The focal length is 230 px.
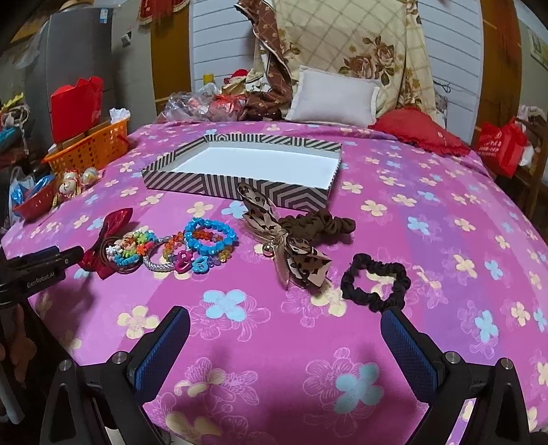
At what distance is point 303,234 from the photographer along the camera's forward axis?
21.7 centimetres

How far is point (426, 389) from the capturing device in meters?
0.050

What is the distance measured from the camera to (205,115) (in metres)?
0.996

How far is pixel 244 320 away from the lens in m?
0.169

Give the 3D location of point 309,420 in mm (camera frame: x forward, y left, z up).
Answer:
(102, -21, -125)

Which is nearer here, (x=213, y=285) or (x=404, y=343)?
(x=404, y=343)

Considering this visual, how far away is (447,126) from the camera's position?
93.1 cm

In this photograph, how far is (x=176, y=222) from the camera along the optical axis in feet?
0.932

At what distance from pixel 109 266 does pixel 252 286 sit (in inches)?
6.70

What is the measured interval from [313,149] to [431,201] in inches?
10.32

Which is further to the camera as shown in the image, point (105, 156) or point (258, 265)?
point (105, 156)

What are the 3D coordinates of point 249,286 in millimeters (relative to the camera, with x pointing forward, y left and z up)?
(198, 23, -58)

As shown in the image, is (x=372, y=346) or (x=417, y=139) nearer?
(x=372, y=346)

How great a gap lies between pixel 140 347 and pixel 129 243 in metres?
0.220

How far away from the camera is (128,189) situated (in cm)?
38.9

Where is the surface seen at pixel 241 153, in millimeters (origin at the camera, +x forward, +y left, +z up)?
(489, 72, 156)

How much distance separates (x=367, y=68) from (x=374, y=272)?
1.165 m

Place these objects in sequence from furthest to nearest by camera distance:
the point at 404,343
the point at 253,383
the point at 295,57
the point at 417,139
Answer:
the point at 295,57
the point at 417,139
the point at 253,383
the point at 404,343

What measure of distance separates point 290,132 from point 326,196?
381 millimetres

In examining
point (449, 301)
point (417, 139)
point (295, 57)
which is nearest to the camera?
point (449, 301)

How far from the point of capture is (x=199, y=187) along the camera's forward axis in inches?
13.02

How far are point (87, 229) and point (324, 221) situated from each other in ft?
1.204

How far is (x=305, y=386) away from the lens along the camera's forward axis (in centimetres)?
12.3
